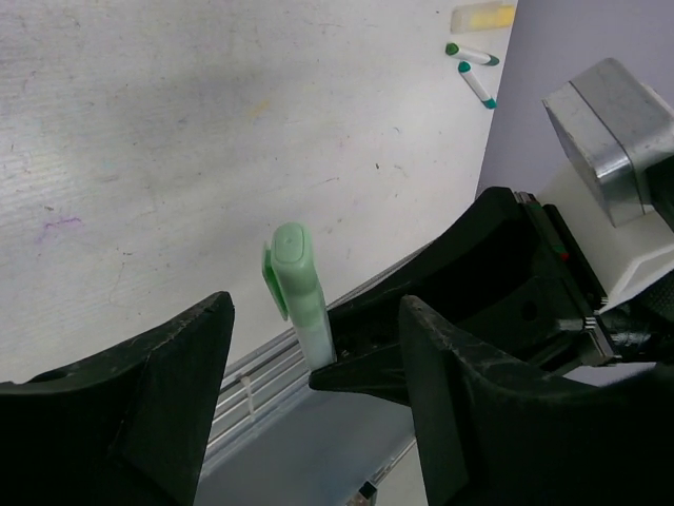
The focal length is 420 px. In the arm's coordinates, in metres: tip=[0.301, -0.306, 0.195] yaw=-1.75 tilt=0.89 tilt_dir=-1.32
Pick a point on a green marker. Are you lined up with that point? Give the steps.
Green marker: pixel (289, 271)
Spot straight below the gripper: (304, 297)
Gap right in the image: about -0.006 m
Gap up in the image: about 0.015 m
Image right, in the arm's axes = (cos(yaw), sin(yaw)) = (cos(-1.75), sin(-1.75)) = (-0.178, -0.984)
Image up, in the arm's axes = (-sin(yaw), cos(yaw)) = (0.984, -0.178)
Move = gap right * image right + gap up * image up = -0.006 * (-0.178, -0.984) + 0.015 * (0.984, -0.178) = (0.016, 0.003) m
New position = tip + move = (0.301, -0.306) + (0.016, 0.003) = (0.317, -0.303) m
Length of the move = sqrt(0.016^2 + 0.003^2) = 0.016 m
Lined up (within 0.02 m)? 0.016 < 0.02, so yes
